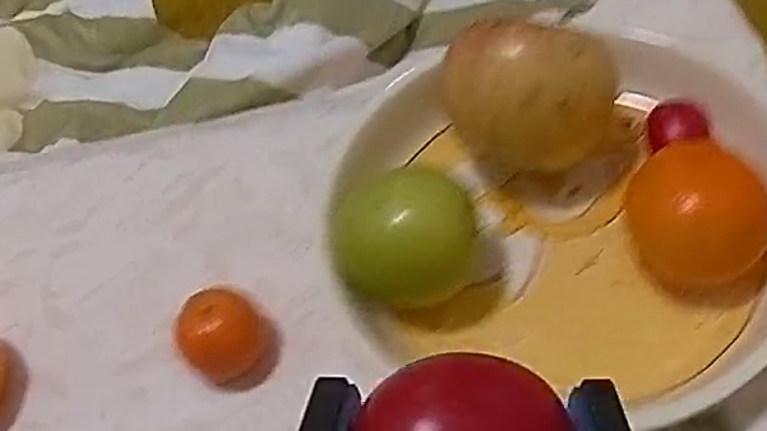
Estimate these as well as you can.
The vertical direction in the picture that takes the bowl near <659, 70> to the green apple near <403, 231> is down.
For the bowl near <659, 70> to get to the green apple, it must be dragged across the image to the left.
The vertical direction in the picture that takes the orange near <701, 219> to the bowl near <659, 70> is up.
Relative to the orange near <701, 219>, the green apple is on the left in the image.
